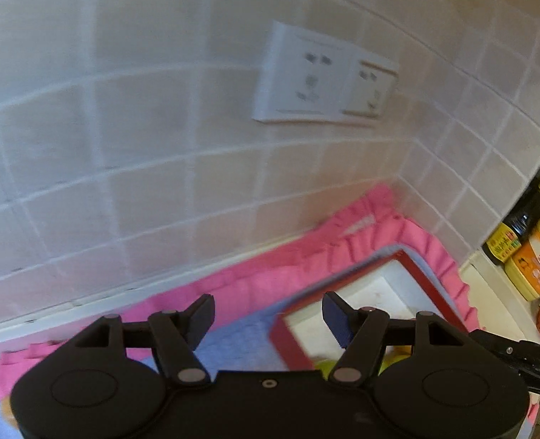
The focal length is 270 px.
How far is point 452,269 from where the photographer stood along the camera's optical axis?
0.356 meters

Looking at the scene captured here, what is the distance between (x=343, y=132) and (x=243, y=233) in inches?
6.58

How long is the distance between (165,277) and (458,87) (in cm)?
48.8

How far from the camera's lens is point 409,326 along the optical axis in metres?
0.086

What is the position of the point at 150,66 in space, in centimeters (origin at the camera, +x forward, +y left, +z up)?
(13.6, 7.5, 9.8)

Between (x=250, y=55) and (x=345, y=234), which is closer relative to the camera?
(x=250, y=55)

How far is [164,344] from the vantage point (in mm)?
71

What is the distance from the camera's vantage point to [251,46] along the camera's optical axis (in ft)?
0.530

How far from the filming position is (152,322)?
8.4cm

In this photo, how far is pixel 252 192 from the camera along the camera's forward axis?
27.4cm

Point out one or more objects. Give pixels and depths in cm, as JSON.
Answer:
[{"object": "pink ruffled cloth", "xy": [268, 280], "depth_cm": 32.7}, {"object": "blue-grey mat", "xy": [239, 345], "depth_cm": 27.2}, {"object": "red-rimmed white tray", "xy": [428, 284], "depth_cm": 31.9}, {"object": "tiled wall", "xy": [142, 163], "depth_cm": 18.3}, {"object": "double wall socket", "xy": [322, 76], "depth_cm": 20.5}]

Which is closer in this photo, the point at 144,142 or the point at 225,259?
the point at 144,142

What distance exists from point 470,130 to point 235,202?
357mm

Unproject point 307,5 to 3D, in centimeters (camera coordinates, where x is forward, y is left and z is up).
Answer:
(15.2, -2.8, 16.4)

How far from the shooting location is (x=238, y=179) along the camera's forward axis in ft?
0.827

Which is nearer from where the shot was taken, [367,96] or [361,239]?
[367,96]

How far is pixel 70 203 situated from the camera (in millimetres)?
164

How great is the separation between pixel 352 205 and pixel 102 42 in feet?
1.295
